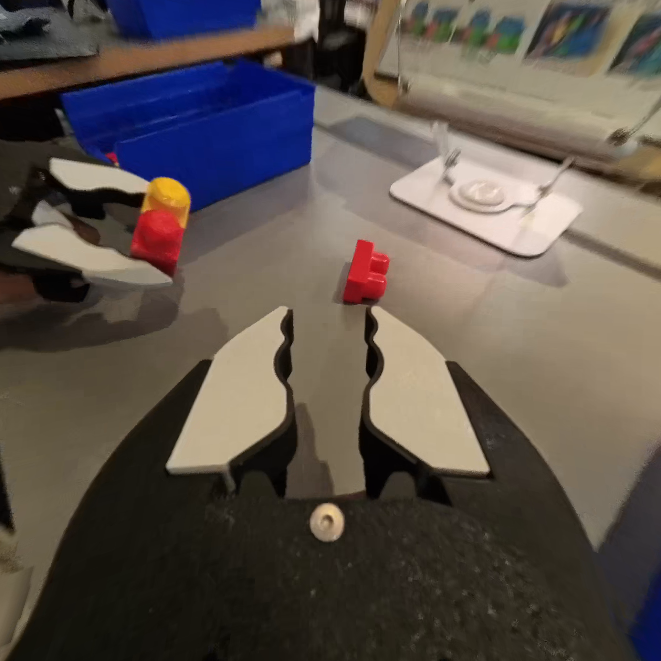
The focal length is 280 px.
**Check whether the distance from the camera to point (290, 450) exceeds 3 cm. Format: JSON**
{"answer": true}

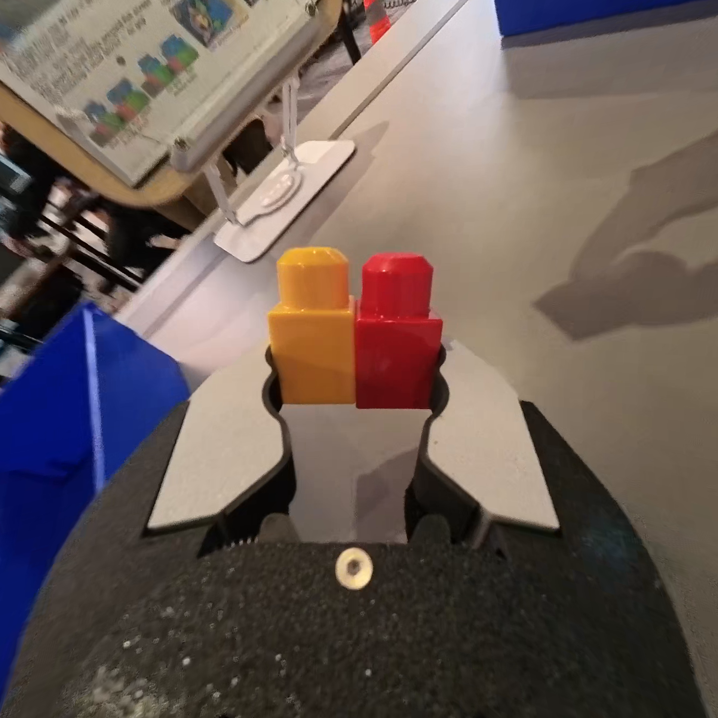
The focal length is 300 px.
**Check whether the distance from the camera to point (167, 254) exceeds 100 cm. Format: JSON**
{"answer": true}

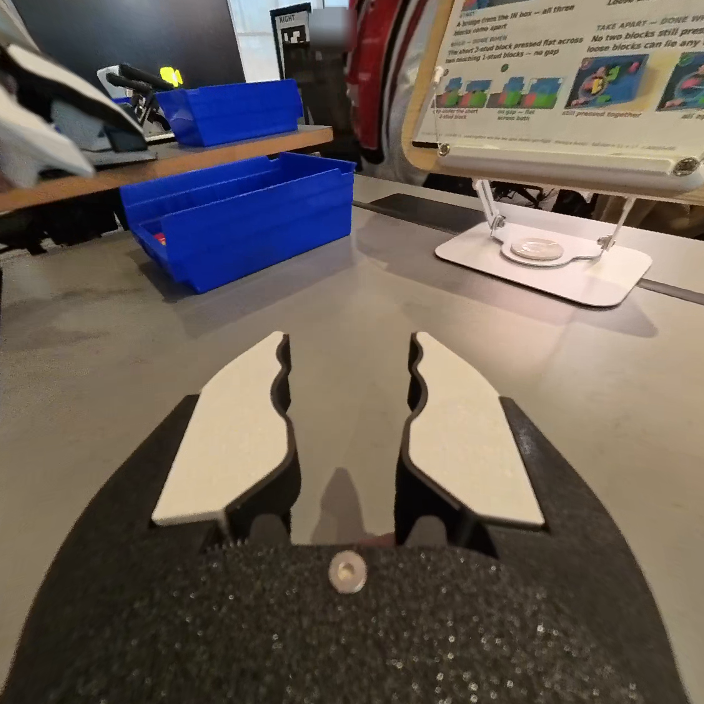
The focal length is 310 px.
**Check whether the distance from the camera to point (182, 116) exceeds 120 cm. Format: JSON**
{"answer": false}

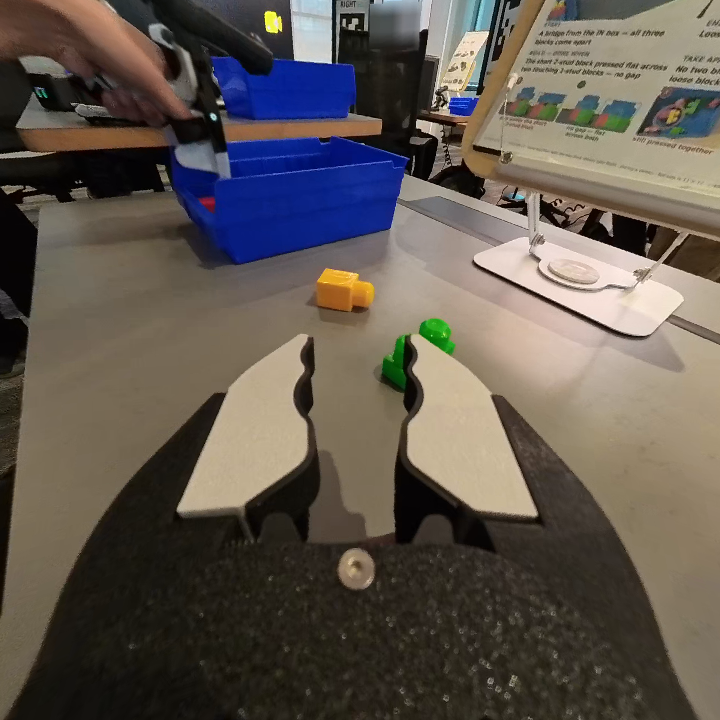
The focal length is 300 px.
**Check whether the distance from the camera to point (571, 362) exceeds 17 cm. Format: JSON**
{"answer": true}

